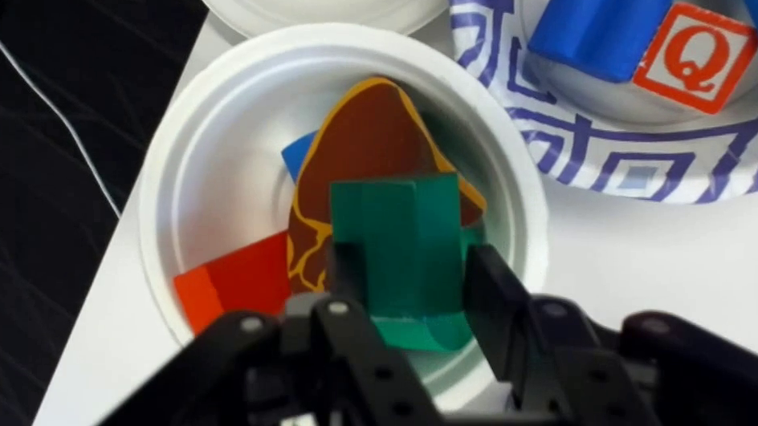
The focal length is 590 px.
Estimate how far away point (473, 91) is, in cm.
19.0
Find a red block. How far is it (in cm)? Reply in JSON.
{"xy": [250, 281], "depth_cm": 22.8}
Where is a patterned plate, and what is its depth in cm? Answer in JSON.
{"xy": [635, 155], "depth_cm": 21.0}
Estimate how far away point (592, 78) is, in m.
0.228
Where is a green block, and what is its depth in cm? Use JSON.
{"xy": [399, 220], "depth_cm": 16.8}
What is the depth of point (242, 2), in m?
0.258
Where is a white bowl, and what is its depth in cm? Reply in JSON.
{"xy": [156, 207], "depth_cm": 23.0}
